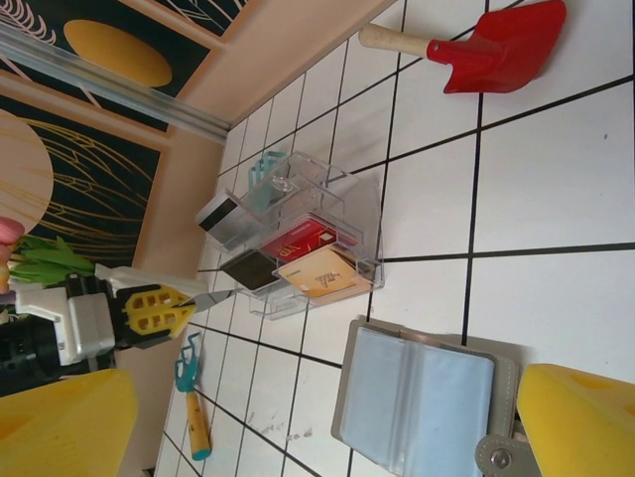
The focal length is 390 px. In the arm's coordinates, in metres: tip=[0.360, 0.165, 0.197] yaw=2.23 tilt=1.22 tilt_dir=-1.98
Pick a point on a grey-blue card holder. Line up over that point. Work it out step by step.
Grey-blue card holder: pixel (417, 407)
Spot straight below the gripper: (625, 418)
Gap right in the image ≈ -0.120 m
Gap up in the image ≈ 0.015 m
Image right, in the arm's axes = (cos(yaw), sin(yaw)) = (cos(2.23), sin(2.23)) = (-0.612, 0.790)
Image up, in the arm's axes = (-sin(yaw), cos(yaw)) = (-0.790, -0.612)
Move = gap right × image right + gap up × image up = -0.120 × (-0.612, 0.790) + 0.015 × (-0.790, -0.612) = (0.062, -0.104) m
Target = tip + move = (0.360, 0.165) + (0.062, -0.104) = (0.422, 0.061) m
Distance to move = √(0.062² + (-0.104)²) = 0.121 m
Already lined up (within 0.02 m)? 0.121 ≥ 0.02, so no
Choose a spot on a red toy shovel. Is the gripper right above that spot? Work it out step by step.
Red toy shovel: pixel (496, 45)
Spot straight below the gripper: (625, 418)
Gap right in the image ≈ 0.008 m, ignoring height (the point only appears left of the landing spot because of the viewpoint)
Gap up in the image ≈ 0.259 m
Image right, in the arm's axes = (cos(yaw), sin(yaw)) = (cos(2.23), sin(2.23)) = (-0.612, 0.790)
Image up, in the arm's axes = (-sin(yaw), cos(yaw)) = (-0.790, -0.612)
Move = gap right × image right + gap up × image up = 0.008 × (-0.612, 0.790) + 0.259 × (-0.790, -0.612) = (-0.210, -0.152) m
Target = tip + move = (0.360, 0.165) + (-0.210, -0.152) = (0.150, 0.013) m
Distance to move = √((-0.210)² + (-0.152)²) = 0.259 m
Lined up (within 0.02 m)? 0.259 ≥ 0.02, so no
